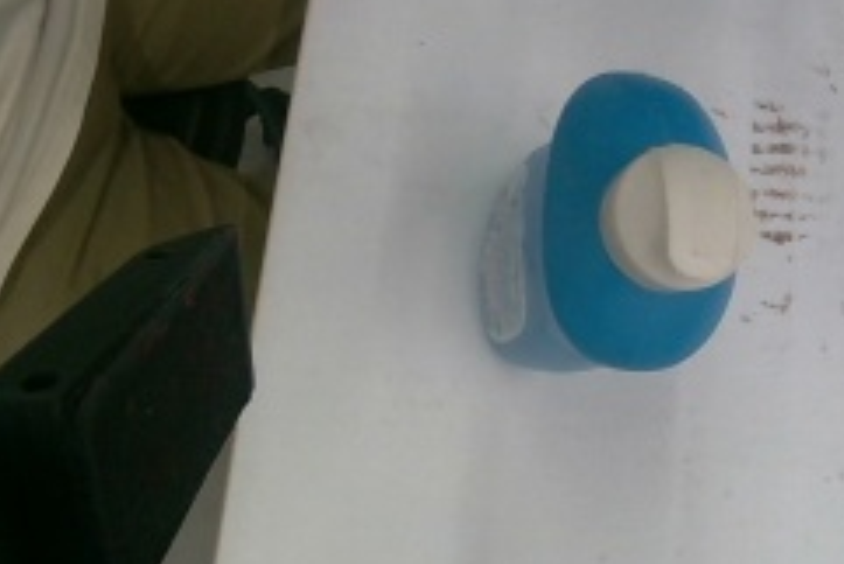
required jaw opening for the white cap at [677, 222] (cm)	3.2
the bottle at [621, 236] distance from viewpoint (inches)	6.7
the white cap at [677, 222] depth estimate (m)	0.161
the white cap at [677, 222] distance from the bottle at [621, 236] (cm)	1.4
